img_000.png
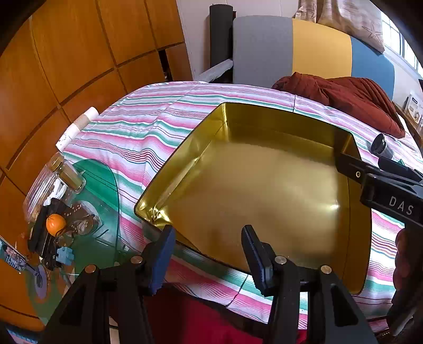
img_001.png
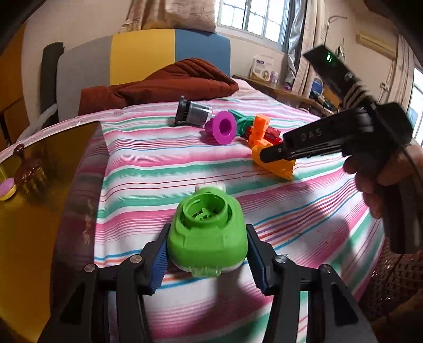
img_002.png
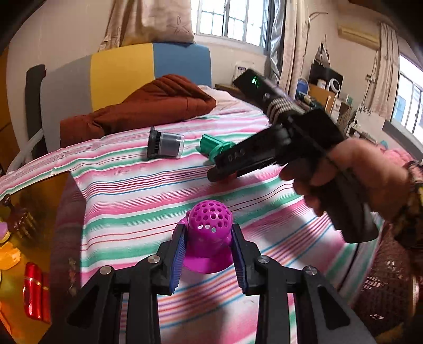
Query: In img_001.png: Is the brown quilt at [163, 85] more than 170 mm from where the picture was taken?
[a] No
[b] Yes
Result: b
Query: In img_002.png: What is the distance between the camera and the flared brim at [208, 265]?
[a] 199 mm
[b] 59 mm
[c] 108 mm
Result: c
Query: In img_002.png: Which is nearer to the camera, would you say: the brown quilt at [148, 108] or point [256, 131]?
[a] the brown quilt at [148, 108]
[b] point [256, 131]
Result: a
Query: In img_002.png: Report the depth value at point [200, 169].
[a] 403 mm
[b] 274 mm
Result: b
